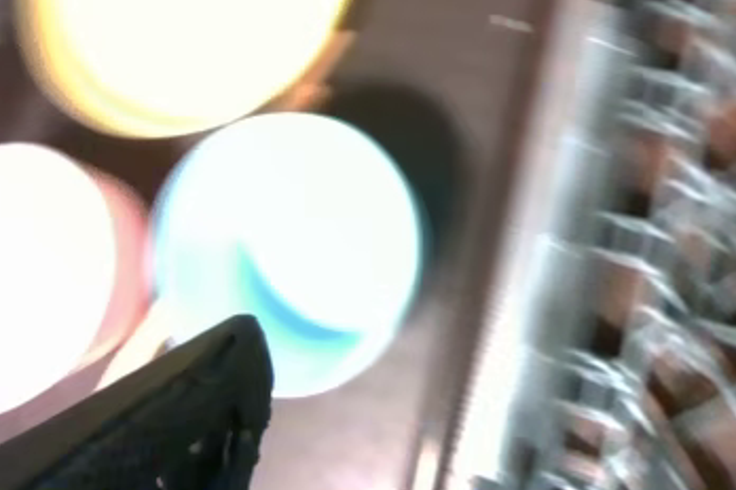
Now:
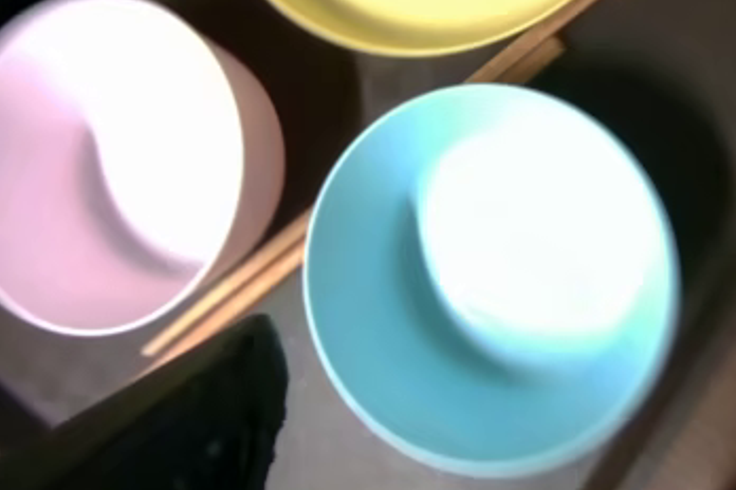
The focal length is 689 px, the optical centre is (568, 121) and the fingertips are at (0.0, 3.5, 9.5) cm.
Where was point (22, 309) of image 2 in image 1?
out of view
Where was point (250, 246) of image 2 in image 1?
[128, 323]
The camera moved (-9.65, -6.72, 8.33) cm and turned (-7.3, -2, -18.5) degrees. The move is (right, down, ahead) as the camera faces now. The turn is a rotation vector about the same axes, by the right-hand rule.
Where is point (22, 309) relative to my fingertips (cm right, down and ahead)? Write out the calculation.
Same point in image 1: out of view, so can't triangulate
Estimated depth ≈ 24.7 cm
Right of the camera ≈ -19.9 cm
Down from the camera ≈ 6.8 cm
Offset = (right, down, depth) - fingertips = (-19.9, 6.8, 24.7) - (0.0, 3.5, 9.5) = (-19.9, 3.3, 15.2) cm
If I closed now, would that point be between the fingertips? no
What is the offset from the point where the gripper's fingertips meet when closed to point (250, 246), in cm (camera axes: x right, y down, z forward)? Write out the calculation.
Same point in image 1: (128, 323)
Lens distortion: small
Corrected for the turn = (128, 323) rotated by (7.3, 2, 18.5) degrees = (141, 90)
Disparity in y = 90 - 246 = -156 px
Pixels from centre = 90 - 121 = -31 px
Depth = (focal length * move down - pixels from centre * move ahead) / disparity = (689 * (-6.72) - (-31) * 8.33) / (-156) = (-4630.08 - (-258.23)) / (-156) = -4371.85 / (-156) = 28.0 cm
Right of the camera = (x - centre x) * depth / focal length = (250 - 568) * 28.0 / 689 = -12.9 cm
Down from the camera = (y - centre y) * depth / focal length = (246 - 121) * 28.0 / 689 = 5.1 cm
Offset = (right, down, depth) - fingertips = (-12.9, 5.1, 28.0) - (0.0, 3.5, 9.5) = (-12.9, 1.6, 18.5) cm
If I closed now, would that point be between the fingertips? no
